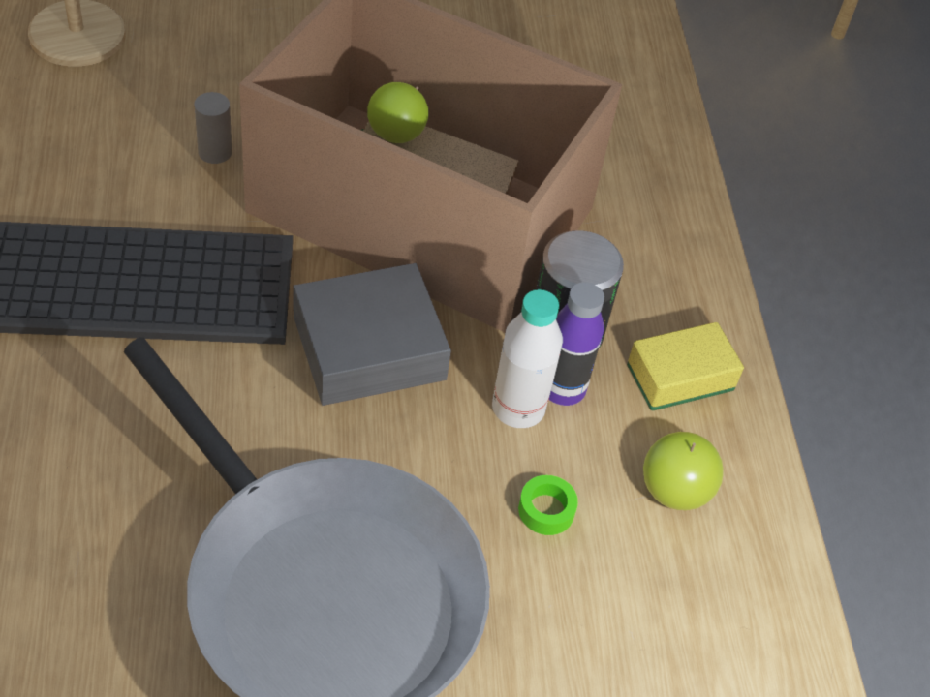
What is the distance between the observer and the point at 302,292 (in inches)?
49.83

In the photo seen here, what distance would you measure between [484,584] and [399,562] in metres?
0.09

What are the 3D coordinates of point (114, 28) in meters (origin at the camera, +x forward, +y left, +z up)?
(1.517, 0.389, 0.356)

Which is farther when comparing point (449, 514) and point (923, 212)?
point (923, 212)

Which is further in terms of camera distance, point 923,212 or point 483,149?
point 923,212

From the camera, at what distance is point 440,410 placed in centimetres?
125.6

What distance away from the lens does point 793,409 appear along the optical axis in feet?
7.37

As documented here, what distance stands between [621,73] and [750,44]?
1.35 meters

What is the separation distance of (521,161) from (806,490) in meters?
0.45

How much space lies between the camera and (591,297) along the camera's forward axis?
1.18 m

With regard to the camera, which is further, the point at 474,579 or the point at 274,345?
the point at 274,345

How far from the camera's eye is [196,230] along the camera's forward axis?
1346mm

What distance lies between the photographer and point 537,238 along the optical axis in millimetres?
1251

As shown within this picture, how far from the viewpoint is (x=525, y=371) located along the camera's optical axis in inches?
46.66

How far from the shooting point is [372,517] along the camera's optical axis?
1175 millimetres

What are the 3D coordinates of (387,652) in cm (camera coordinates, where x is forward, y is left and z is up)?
(109.9, 6.2, -24.5)

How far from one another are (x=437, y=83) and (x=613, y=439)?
0.42 meters

